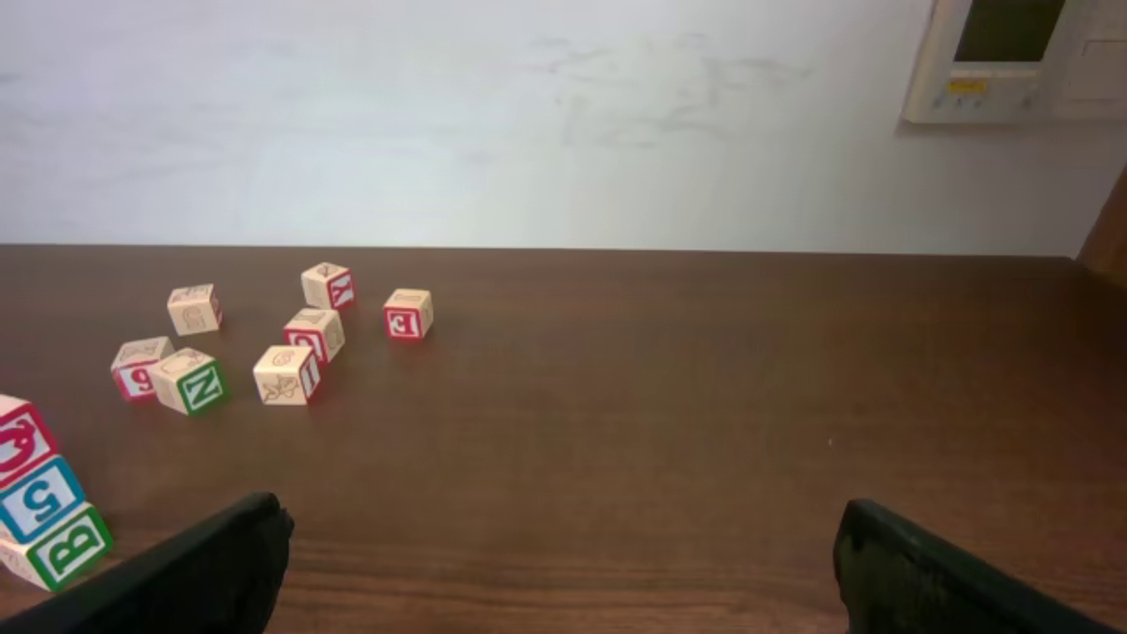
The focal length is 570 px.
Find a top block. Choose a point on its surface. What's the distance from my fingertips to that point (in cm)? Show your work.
Where the fingertips would meet: at (557, 524), depth ≈ 9.5 cm
Top block: at (326, 280), depth ≈ 48.8 cm
Ahead = object depth − fingertip depth = 48.8 − 9.5 = 39.3 cm
Right of the fingertips ≈ -19.8 cm
Down from the fingertips ≈ -6.4 cm
Straight-line distance = √(ahead² + right² + down²) = √(39.3² + (-19.8)² + (-6.4)²) = 44.5 cm
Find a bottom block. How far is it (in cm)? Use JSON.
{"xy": [48, 560], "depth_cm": 26.2}
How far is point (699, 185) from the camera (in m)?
0.59
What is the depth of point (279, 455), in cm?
34.9
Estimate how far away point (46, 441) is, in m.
0.26
